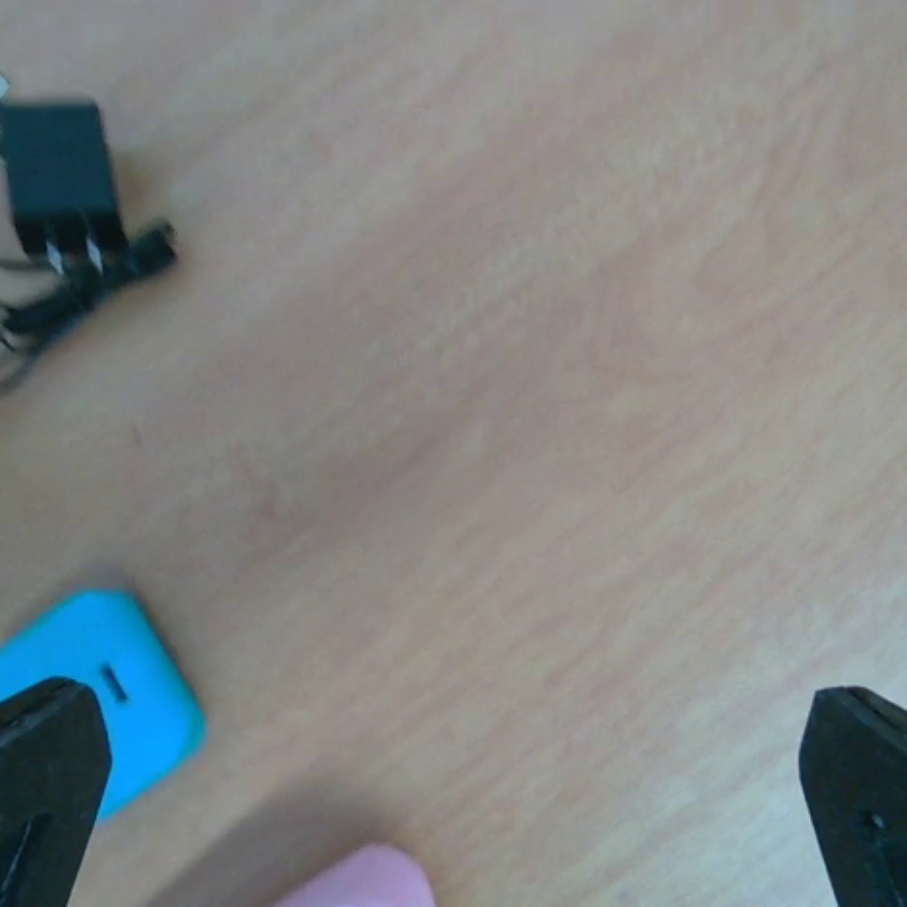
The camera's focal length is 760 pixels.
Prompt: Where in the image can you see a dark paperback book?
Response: I can't spot any dark paperback book.

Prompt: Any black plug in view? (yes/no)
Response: Yes.

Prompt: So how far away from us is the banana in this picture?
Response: I don't see the banana anywhere in the frame.

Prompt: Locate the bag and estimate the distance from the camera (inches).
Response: I can't find the bag in this picture.

